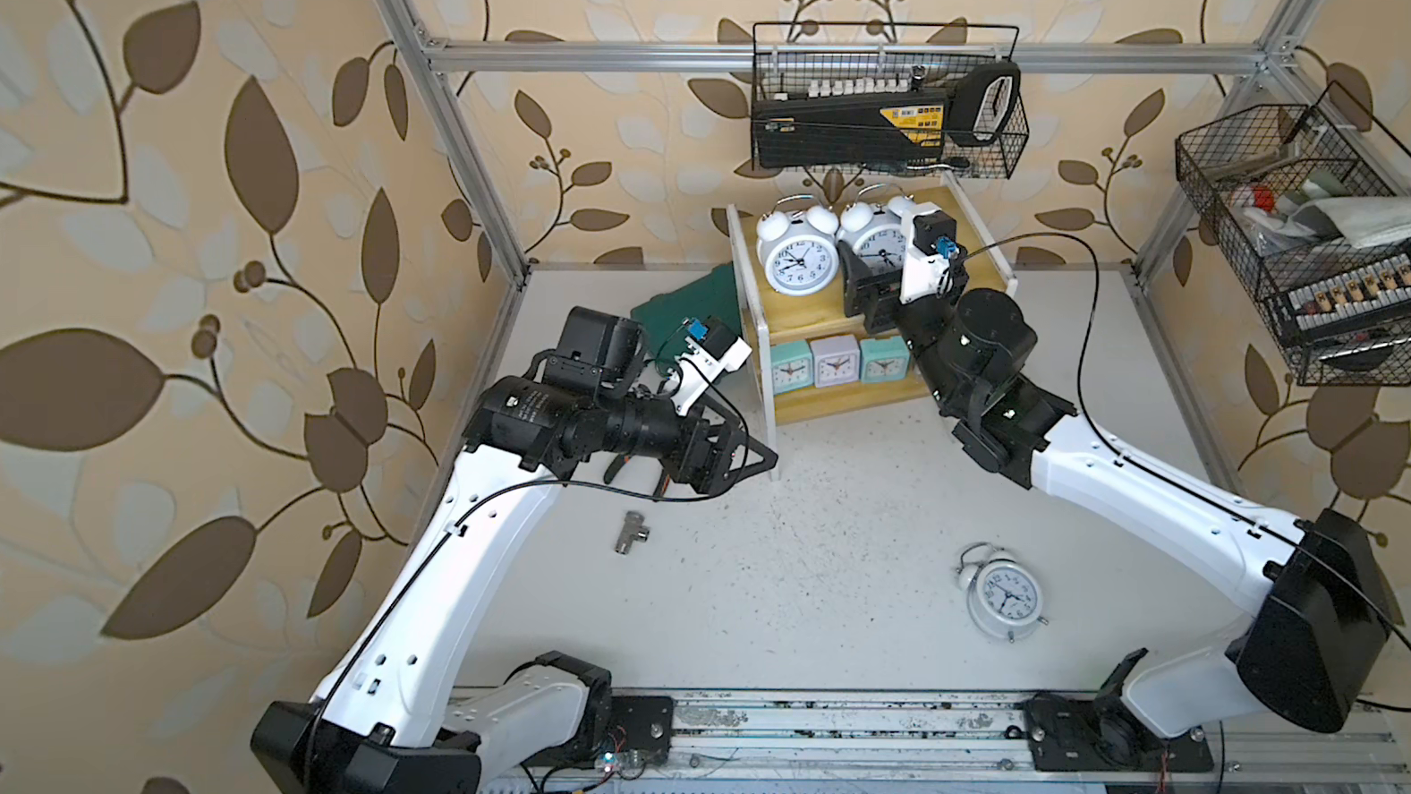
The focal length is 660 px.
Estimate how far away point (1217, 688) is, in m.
0.532
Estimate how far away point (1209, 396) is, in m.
1.087
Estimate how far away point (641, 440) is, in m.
0.580
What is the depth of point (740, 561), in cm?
88.6
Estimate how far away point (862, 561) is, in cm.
88.8
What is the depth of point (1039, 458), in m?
0.542
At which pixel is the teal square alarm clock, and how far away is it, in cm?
(790, 362), 83.7 cm
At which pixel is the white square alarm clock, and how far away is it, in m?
(835, 360), 0.847 m
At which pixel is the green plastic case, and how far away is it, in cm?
(658, 320), 111.0 cm
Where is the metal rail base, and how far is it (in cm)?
(900, 756), 74.5 cm
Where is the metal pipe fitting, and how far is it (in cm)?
(634, 528), 89.8 cm
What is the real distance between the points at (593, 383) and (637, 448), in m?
0.080
